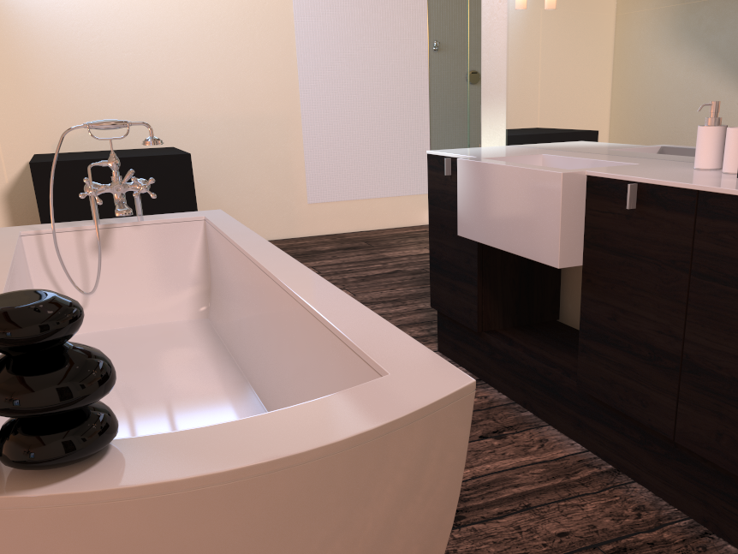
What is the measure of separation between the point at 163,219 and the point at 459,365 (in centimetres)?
128

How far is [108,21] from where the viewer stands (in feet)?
17.3

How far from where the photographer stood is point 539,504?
200 centimetres

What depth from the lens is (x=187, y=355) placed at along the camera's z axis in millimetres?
2414

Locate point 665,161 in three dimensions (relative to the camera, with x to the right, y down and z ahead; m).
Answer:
(0.88, -0.34, 2.25)

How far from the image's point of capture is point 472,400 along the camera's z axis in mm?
1128

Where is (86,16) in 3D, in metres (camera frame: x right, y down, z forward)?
(-1.89, -1.74, 5.22)

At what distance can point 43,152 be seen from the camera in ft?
17.3

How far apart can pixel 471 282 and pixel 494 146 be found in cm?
63

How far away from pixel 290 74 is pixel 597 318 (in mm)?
4189

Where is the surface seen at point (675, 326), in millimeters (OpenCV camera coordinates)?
(747, 121, 1821)

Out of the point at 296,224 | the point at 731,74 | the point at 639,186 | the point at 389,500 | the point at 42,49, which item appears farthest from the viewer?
the point at 296,224

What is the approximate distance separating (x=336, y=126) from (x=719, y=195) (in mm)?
4554

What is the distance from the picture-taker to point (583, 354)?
7.21 feet

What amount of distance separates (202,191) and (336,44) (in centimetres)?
150

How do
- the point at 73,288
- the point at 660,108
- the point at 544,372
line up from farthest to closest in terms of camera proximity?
the point at 73,288 → the point at 544,372 → the point at 660,108

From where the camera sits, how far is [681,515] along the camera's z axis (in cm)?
192

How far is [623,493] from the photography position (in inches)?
80.3

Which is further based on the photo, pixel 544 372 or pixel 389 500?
pixel 544 372

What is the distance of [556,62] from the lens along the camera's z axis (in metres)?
2.76

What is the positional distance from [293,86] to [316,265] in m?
1.59

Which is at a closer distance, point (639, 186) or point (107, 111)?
point (639, 186)

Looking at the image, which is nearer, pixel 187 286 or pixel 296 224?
pixel 187 286
